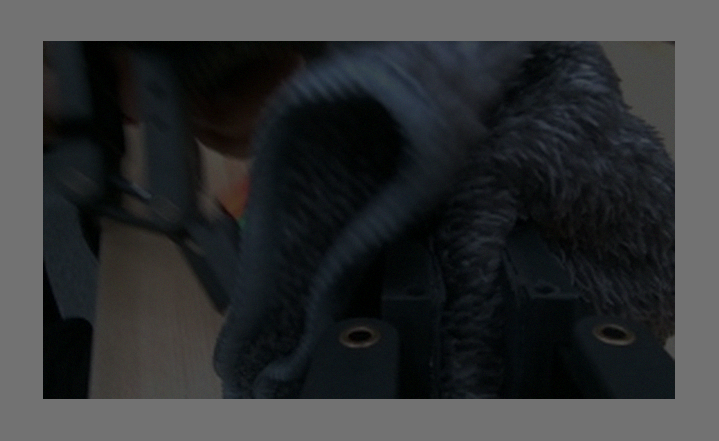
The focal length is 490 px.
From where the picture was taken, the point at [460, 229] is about 8.6 cm away.
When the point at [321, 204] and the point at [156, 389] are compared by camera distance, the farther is the point at [156, 389].
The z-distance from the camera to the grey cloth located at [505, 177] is 8.5 cm.
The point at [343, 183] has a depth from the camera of 8.4 cm.
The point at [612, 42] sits 53.6 cm from the camera.
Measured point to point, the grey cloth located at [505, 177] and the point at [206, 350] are 21.1 cm apart.
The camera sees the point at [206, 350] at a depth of 25.5 cm.
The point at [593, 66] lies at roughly 8.6 cm from the camera.
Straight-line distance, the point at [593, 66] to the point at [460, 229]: 3.9 cm.
